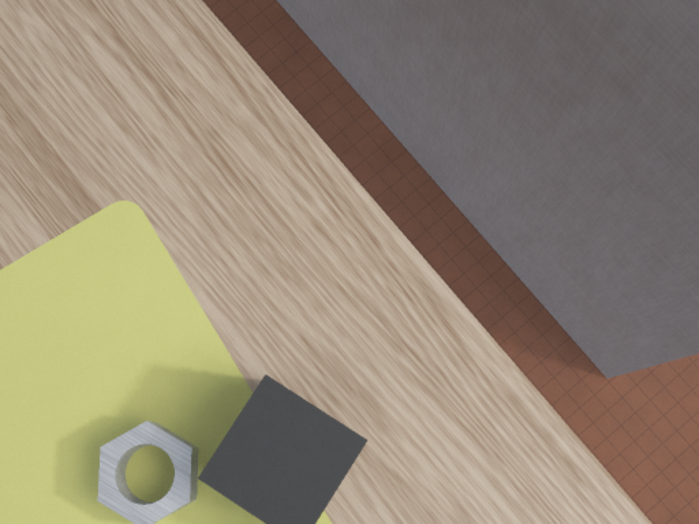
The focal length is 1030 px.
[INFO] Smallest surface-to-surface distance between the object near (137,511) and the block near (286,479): 0.7cm
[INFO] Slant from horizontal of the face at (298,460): 0°
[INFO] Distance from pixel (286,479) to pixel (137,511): 7.1cm
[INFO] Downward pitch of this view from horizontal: 80°
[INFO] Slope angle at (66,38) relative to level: 0°
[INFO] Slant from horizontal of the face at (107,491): 0°
